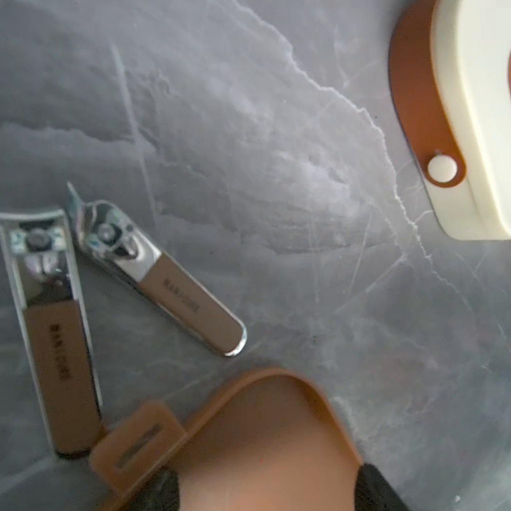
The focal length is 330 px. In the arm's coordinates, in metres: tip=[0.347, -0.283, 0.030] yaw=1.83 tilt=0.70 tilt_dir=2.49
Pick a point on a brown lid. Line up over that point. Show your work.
Brown lid: pixel (264, 458)
Spot straight below the gripper: (248, 458)
Gap right in the picture ≈ 0.006 m
Gap up in the picture ≈ -0.002 m
Picture right, in the arm's axes = (cos(yaw), sin(yaw)) = (cos(1.83), sin(1.83)) = (-0.256, 0.967)
Picture up, in the arm's axes = (-sin(yaw), cos(yaw)) = (-0.967, -0.256)
Move = gap right × picture right + gap up × picture up = 0.006 × (-0.256, 0.967) + (-0.002) × (-0.967, -0.256) = (0.000, 0.006) m
New position = tip + move = (0.347, -0.283) + (0.000, 0.006) = (0.347, -0.277) m
Distance to move = √(0.000² + 0.006²) = 0.006 m
Lined up before the move (within 0.02 m)? 0.006 < 0.02, so yes
